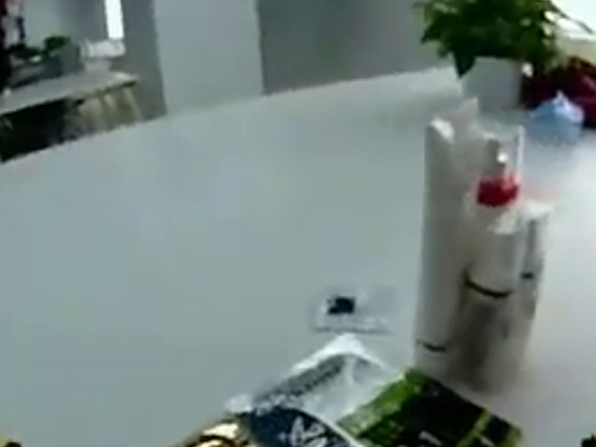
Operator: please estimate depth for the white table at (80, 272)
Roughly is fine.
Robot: Looks like 50 cm.
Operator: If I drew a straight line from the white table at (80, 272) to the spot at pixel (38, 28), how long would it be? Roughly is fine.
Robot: Approximately 510 cm.
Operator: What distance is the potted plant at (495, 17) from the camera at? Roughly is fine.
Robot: Its depth is about 94 cm.
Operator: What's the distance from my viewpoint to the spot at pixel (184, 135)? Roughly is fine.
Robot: Around 101 cm.
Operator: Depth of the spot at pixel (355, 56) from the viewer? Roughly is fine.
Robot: About 302 cm from the camera.
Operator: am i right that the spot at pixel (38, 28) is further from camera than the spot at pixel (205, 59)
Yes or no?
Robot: Yes.
